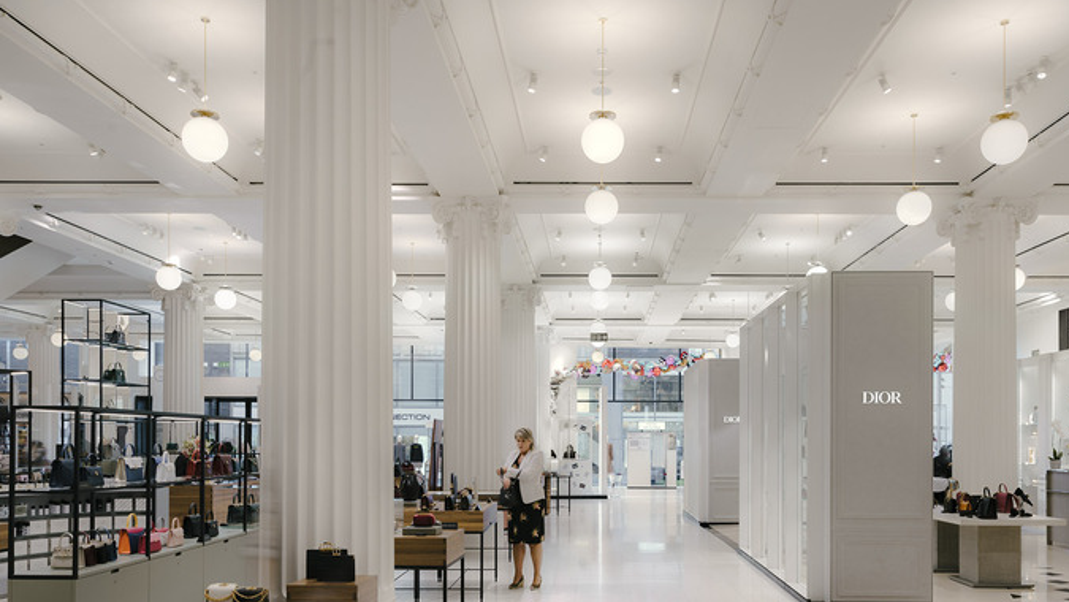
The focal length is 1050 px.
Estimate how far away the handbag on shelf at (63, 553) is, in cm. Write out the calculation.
Edge pixels: (64, 533), (60, 569)
Physical span ≈ 23.2 cm
Apparent span = √((64 - 60)² + (569 - 533)²) = 36 px
Depth = focal length · physical span / apparent span = 1050 · 23.2 / 36 = 676.7 cm
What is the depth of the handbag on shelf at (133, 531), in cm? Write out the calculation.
Edge pixels: (133, 512), (129, 554)
Physical span ≈ 30.9 cm
Apparent span = √((133 - 129)² + (554 - 512)²) = 42 px
Depth = focal length · physical span / apparent span = 1050 · 30.9 / 42 = 772.5 cm
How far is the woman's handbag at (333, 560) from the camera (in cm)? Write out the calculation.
Edge pixels: (305, 563), (355, 563)
Physical span ≈ 25.6 cm
Apparent span = 355 - 305 = 50 px
Depth = focal length · physical span / apparent span = 1050 · 25.6 / 50 = 537.6 cm
